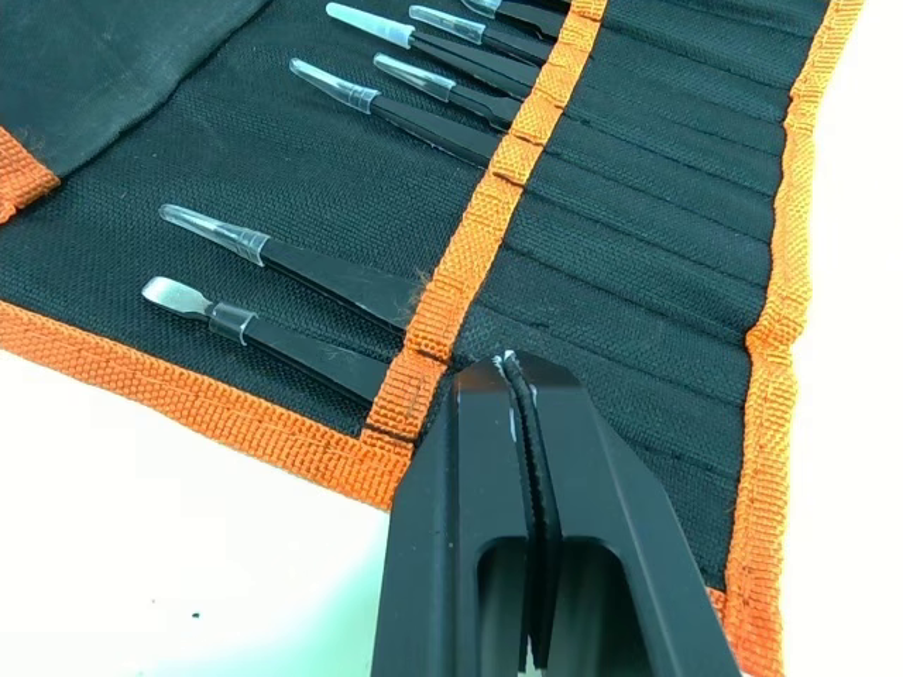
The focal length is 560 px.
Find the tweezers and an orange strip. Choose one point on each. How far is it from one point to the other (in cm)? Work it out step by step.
Tweezers: at (471, 144), depth: about 13.2 cm
Orange strip: at (26, 179), depth: about 11.5 cm
Difference across the image: about 9.5 cm
Depth difference = 13.2 - 11.5 = 1.7 cm
Total distance = sqrt(difference across the image^2 + depth difference^2) = sqrt(9.5^2 + 1.7^2) = 9.7 cm
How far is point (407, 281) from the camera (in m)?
0.113
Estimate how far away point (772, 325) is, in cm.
11.2
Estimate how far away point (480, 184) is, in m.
0.127
